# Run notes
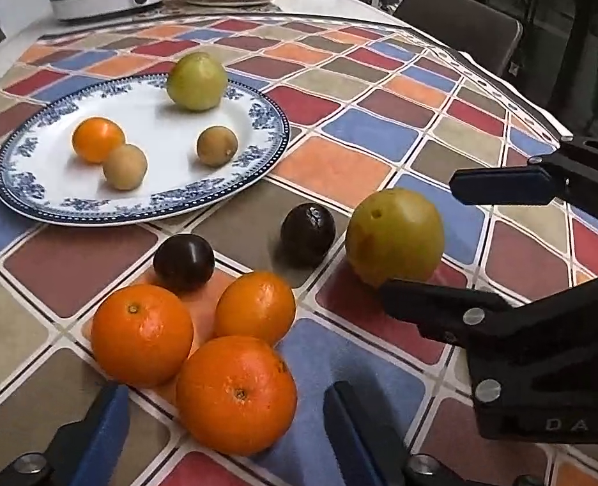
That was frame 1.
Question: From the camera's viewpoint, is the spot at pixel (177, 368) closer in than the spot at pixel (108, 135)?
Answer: yes

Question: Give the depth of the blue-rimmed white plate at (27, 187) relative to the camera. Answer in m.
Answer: Roughly 0.203 m.

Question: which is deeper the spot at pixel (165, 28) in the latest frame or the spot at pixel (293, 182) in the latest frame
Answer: The more distant is the spot at pixel (165, 28) in the latest frame.

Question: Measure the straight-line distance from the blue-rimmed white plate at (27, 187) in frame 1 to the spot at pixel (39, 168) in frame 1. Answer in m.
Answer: Roughly 0.029 m.

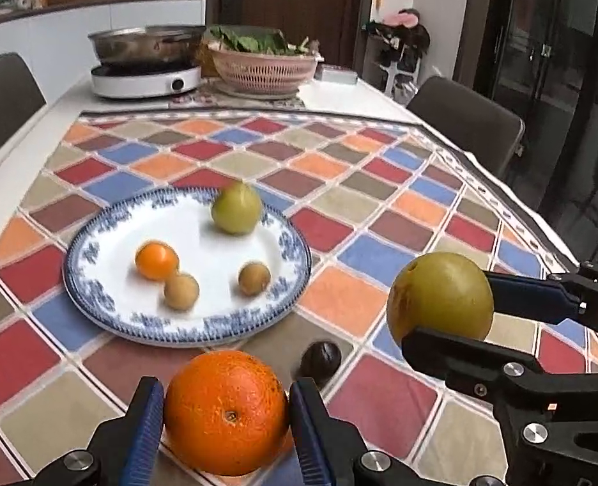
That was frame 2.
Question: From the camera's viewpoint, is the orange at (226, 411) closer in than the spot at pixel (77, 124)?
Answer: yes

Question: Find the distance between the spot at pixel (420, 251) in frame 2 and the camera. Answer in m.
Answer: Its depth is about 0.416 m.

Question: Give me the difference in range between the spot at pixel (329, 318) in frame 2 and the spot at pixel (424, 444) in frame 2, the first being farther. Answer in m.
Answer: That's about 0.082 m.

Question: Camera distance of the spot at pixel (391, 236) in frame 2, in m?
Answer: Its depth is about 0.429 m.

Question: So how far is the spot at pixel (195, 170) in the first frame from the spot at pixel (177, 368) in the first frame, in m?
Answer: It's about 0.142 m.

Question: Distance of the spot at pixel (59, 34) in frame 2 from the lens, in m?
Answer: Estimated at 1.469 m.

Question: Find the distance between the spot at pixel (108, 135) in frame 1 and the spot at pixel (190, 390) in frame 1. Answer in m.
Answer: My estimate is 0.187 m.

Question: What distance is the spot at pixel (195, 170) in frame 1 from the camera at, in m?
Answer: The camera is 0.239 m from the spot at pixel (195, 170) in frame 1.

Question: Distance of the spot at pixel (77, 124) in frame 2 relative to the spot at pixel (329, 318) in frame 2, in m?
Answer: About 0.583 m apart.

